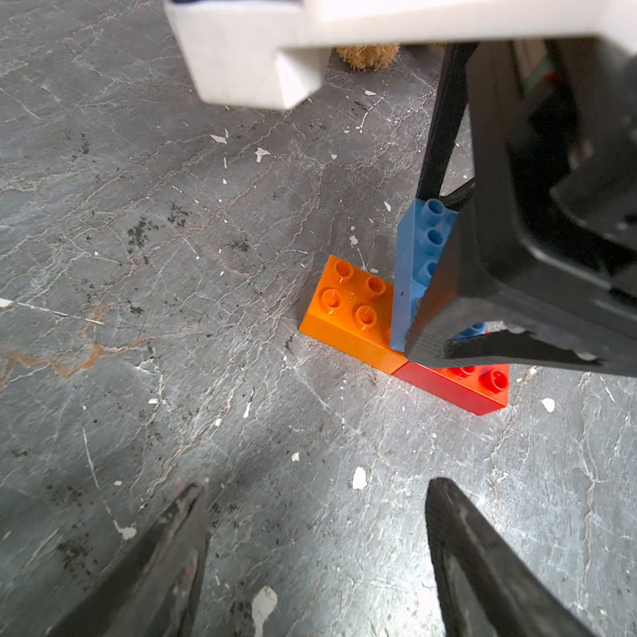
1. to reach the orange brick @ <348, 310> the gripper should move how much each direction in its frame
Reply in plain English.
About 1.2 cm right, 1.6 cm up and 7.6 cm forward.
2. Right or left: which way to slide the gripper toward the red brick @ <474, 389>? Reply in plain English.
Going by the photo, right.
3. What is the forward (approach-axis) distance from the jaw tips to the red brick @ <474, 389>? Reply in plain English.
Approximately 6.3 cm.
